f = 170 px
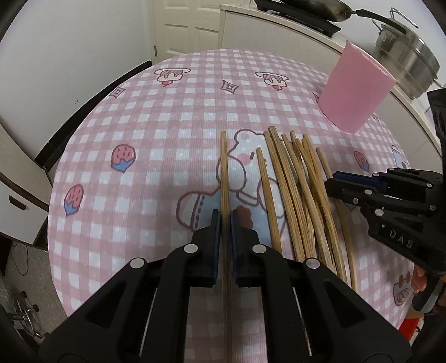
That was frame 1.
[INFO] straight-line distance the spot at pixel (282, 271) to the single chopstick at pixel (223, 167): 3.9 inches
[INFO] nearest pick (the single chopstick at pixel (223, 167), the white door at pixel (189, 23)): the single chopstick
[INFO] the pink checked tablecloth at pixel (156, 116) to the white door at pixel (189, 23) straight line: 47.1 inches
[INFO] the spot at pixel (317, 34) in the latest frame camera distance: 10.7 inches
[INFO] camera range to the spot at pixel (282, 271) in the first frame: 2.4 inches
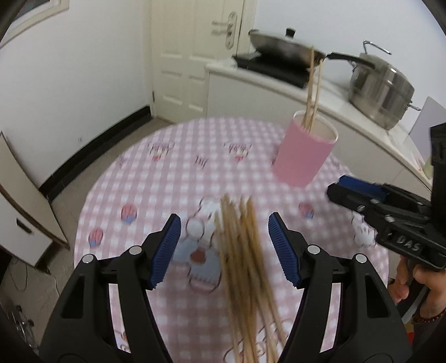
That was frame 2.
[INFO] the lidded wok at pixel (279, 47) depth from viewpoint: 16.9 inches
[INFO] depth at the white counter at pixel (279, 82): 18.1 inches
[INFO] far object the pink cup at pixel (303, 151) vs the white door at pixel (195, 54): the white door
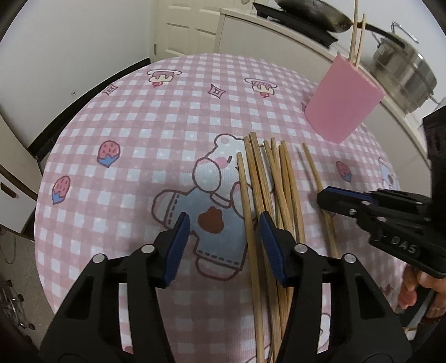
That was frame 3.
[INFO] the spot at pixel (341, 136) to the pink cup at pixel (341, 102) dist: 2.2 inches
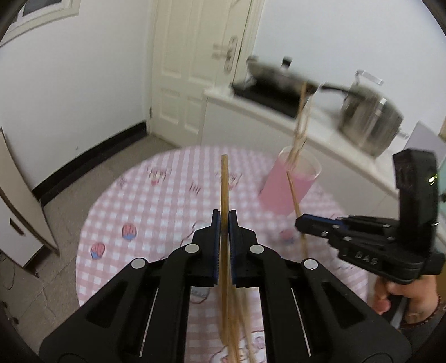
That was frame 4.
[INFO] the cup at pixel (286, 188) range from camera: 10.9 inches
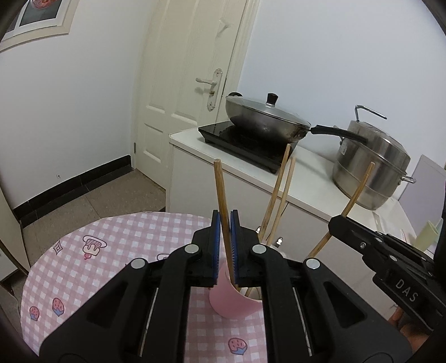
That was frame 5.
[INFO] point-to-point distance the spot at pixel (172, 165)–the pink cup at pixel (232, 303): 18.4 inches
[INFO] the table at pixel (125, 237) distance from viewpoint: 10.7 inches
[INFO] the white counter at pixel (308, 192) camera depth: 16.6 inches
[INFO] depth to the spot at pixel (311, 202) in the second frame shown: 10.6 inches
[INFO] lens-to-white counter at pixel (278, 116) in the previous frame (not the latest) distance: 20.8 inches
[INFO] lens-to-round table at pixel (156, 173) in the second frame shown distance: 10.9 inches
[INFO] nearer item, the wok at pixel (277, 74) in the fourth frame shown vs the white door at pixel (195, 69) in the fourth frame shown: the wok
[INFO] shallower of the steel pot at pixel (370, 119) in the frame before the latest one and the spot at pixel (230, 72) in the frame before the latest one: the steel pot at pixel (370, 119) in the frame before the latest one
